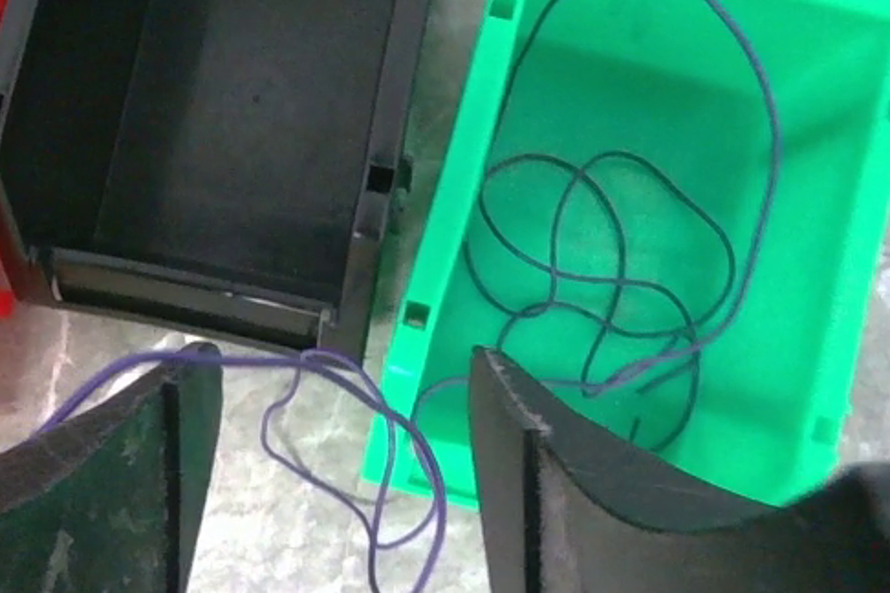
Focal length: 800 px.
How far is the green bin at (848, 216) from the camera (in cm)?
21.4
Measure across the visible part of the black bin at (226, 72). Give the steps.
Physical size: about 11.6 cm
Edges: (9, 9), (408, 105)
Apparent size = sqrt((408 - 9)^2 + (105 - 9)^2) = 410 px
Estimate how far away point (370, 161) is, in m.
0.22
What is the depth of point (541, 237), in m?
0.29
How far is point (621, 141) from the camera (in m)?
0.29
